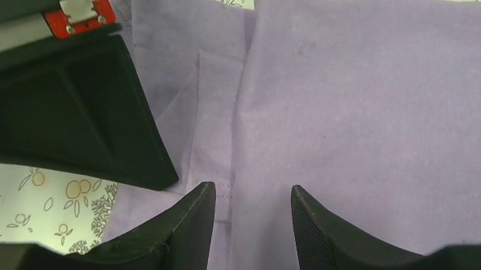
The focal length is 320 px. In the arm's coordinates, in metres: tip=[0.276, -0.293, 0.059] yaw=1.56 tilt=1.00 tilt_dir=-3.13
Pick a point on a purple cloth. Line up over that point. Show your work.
Purple cloth: pixel (374, 100)
Going straight down, the gripper lands at: (251, 190)
Offset right in the image ~ 0.065 m
Offset up in the image ~ 0.049 m
Image right, in the arm's axes = (cos(yaw), sin(yaw)) = (cos(1.56), sin(1.56)) = (0.011, 1.000)
Image up, in the arm's axes = (-sin(yaw), cos(yaw)) = (-1.000, 0.011)
Move = offset right * image right + offset up * image up = 0.065 * (0.011, 1.000) + 0.049 * (-1.000, 0.011) = (-0.048, 0.066) m
Goal = tip + move = (0.276, -0.293) + (-0.048, 0.066) = (0.228, -0.227) m
Length of the move = sqrt((-0.048)**2 + 0.066**2) = 0.082 m
Lined up already (within 0.02 m)? 0.082 >= 0.02, so no
